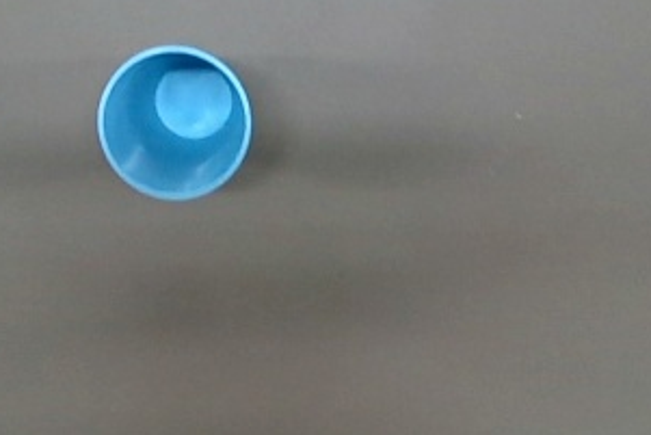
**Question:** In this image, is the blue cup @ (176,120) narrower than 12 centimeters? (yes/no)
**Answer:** Yes.

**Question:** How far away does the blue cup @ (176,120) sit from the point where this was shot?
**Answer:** Around 52.4 centimeters.

